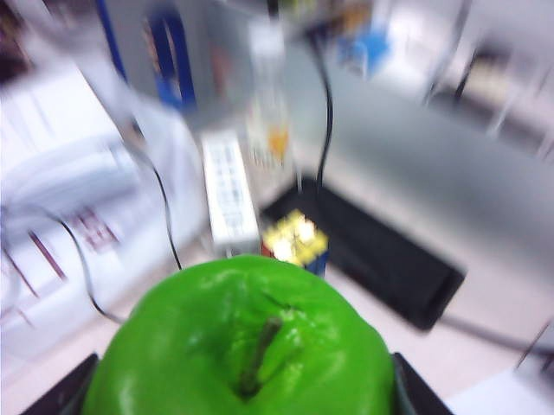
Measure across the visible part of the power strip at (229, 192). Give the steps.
Real size ≈ 5.5 cm
Endpoints: (207, 196), (249, 189)
Size in pixels = sqrt((249 - 207)^2 + (196 - 189)^2) = 43 px
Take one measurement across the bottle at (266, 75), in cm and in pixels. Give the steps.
Real size ≈ 20.3 cm
Endpoints: (265, 20), (268, 168)
Size in pixels = sqrt((268 - 265)^2 + (168 - 20)^2) = 148 px
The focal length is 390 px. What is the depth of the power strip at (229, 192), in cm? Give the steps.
Distance from the camera = focal length * real size / size in pixels = 390 * 5.5 / 43 = 49.9 cm
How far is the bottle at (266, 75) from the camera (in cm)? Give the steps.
Distance from the camera = focal length * real size / size in pixels = 390 * 20.3 / 148 = 53.5 cm
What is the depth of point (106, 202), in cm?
50.9
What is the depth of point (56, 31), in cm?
64.6
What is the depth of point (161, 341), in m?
0.09
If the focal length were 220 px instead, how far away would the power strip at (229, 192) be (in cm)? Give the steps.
Distance from the camera = focal length * real size / size in pixels = 220 * 5.5 / 43 = 28.1 cm
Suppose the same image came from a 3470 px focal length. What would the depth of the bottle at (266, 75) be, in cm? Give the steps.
Distance from the camera = focal length * real size / size in pixels = 3470 * 20.3 / 148 = 476.0 cm
